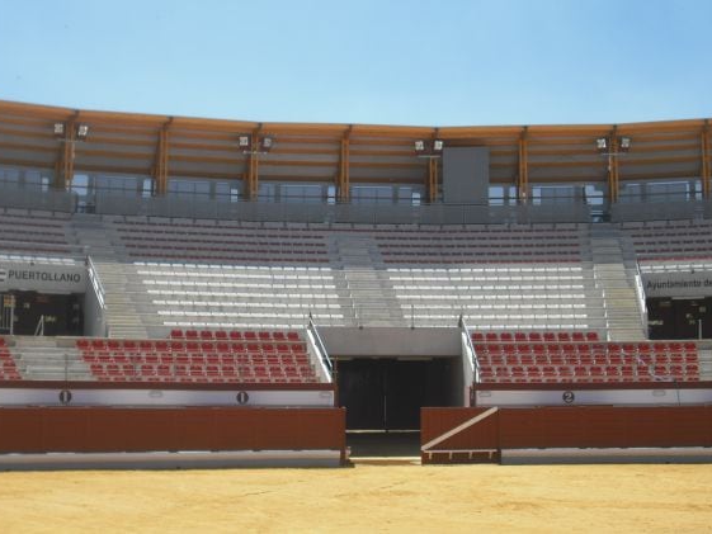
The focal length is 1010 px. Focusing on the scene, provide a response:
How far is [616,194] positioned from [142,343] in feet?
79.6

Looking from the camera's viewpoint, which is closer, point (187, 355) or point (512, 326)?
point (187, 355)

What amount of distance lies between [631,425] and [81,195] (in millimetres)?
26164

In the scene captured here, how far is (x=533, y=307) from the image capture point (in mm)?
40103

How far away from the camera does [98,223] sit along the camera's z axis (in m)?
43.1

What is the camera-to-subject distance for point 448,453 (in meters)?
30.0

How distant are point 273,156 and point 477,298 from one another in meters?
12.4

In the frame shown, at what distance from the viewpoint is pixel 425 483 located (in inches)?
941

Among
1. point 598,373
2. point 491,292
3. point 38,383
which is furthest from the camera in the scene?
point 491,292

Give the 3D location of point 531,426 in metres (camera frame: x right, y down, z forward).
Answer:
(5.23, 4.77, 30.06)

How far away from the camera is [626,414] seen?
1184 inches

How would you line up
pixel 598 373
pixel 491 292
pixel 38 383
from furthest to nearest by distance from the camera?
pixel 491 292 → pixel 598 373 → pixel 38 383

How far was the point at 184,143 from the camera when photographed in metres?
45.8

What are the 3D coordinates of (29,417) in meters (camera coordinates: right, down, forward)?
(-8.69, 4.02, 26.76)

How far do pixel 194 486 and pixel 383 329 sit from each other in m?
14.6

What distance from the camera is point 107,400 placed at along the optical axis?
29100 millimetres

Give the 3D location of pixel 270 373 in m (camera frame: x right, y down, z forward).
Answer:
(-2.76, 3.46, 32.64)

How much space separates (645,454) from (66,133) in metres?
27.4

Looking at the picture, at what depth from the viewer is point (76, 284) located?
38.5m

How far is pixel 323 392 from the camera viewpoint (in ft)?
102

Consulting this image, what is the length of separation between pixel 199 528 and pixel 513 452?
1548 centimetres

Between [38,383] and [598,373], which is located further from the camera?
[598,373]

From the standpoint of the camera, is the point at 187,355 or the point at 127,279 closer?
the point at 187,355
